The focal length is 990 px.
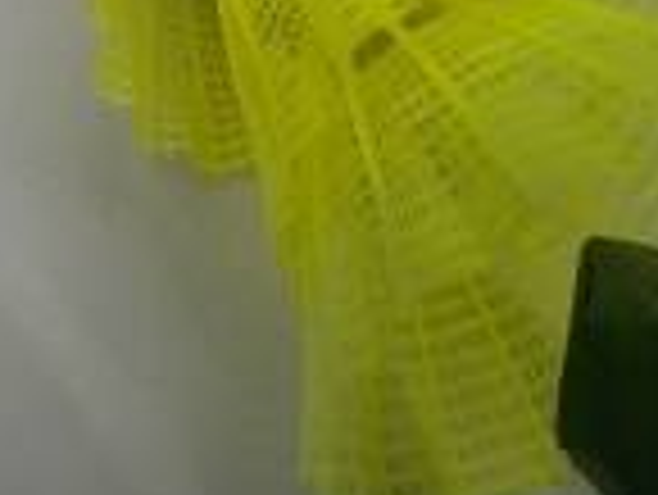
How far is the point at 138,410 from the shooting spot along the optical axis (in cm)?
12.2

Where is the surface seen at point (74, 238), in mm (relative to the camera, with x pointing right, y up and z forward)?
(-35, 1, 134)

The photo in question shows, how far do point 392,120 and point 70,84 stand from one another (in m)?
0.061

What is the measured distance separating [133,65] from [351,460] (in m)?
0.062

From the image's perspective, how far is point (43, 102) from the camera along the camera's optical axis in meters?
0.145

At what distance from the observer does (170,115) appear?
14.0 centimetres

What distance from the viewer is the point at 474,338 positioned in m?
0.134

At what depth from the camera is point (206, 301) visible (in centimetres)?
13.2

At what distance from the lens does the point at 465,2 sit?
110 mm

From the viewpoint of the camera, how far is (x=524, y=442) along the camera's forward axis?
0.130 metres

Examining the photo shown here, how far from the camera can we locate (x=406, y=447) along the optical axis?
126 millimetres

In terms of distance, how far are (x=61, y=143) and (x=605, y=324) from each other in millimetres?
83

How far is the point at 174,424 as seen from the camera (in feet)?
0.401

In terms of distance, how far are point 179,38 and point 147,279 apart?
35 millimetres

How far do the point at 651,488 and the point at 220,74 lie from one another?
0.261 ft

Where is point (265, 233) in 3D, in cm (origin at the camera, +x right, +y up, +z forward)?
(-0.9, 0.2, 14.0)

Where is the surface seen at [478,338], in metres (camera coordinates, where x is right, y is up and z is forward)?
(0.019, -0.012, 0.134)

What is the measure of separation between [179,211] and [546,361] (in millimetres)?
53
